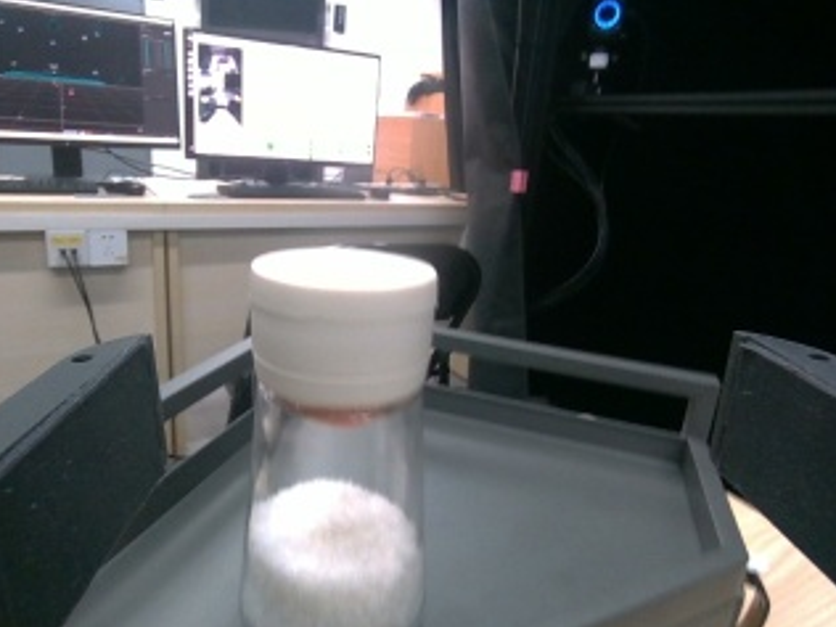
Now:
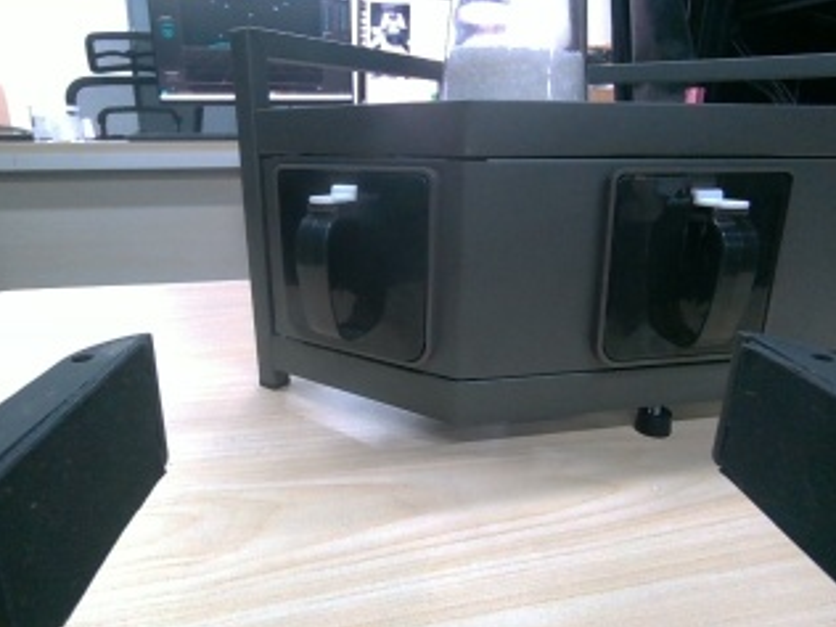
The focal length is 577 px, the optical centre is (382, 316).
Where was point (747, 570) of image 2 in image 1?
out of view
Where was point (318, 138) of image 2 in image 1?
out of view
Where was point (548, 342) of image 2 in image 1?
out of view
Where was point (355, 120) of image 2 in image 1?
out of view
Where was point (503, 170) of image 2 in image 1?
out of view
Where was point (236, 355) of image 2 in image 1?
out of view
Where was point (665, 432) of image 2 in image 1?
out of view
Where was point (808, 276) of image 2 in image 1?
out of view
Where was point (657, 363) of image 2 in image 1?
out of view
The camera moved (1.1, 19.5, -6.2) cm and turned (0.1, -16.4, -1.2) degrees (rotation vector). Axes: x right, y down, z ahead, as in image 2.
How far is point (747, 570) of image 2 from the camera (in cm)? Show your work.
In image 1: out of view, so can't triangulate
Depth by eye ≈ 11.3 cm
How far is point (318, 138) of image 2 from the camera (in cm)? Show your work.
In image 1: out of view, so can't triangulate
Depth by eye ≈ 16.0 cm
